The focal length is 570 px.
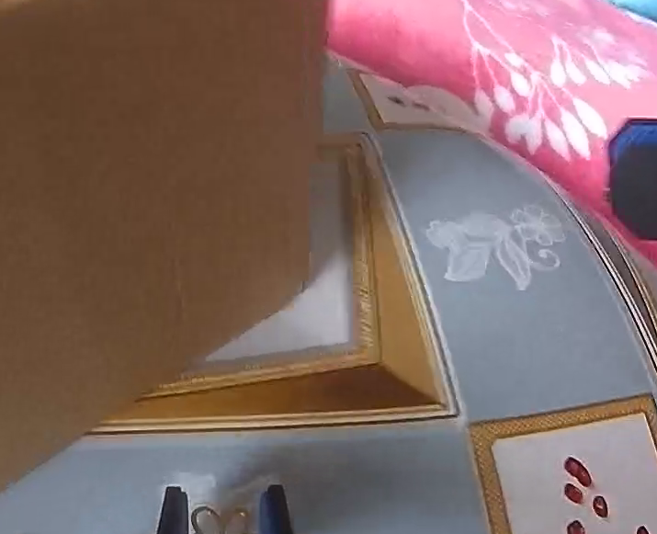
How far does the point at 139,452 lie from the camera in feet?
0.45

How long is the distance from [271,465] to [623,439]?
0.11 m

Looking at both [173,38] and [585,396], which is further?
[585,396]

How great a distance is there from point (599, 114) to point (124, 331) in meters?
0.29

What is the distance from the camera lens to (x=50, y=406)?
12.3 cm

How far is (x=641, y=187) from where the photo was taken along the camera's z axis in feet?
0.36

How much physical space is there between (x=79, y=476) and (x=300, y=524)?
0.06m

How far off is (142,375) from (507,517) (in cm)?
10.7

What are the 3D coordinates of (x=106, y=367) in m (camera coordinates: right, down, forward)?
(-0.056, 0.024, 0.132)

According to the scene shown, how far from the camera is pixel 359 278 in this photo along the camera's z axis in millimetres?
193

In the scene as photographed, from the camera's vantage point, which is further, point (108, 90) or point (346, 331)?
point (346, 331)

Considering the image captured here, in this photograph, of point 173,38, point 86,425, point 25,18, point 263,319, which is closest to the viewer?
point 25,18

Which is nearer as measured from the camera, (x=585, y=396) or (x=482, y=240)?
(x=585, y=396)

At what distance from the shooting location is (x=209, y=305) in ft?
0.50

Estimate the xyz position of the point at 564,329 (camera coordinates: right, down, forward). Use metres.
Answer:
(0.084, 0.018, 0.188)

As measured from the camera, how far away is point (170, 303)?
14.0 centimetres

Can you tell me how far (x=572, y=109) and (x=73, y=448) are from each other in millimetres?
316

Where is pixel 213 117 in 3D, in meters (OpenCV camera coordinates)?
(-0.025, -0.035, 0.126)

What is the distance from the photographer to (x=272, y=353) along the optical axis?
0.17 metres

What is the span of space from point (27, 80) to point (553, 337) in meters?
0.17

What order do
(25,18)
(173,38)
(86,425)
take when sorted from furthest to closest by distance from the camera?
(86,425)
(173,38)
(25,18)

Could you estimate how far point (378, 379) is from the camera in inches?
6.46

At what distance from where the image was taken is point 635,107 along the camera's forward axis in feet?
0.98
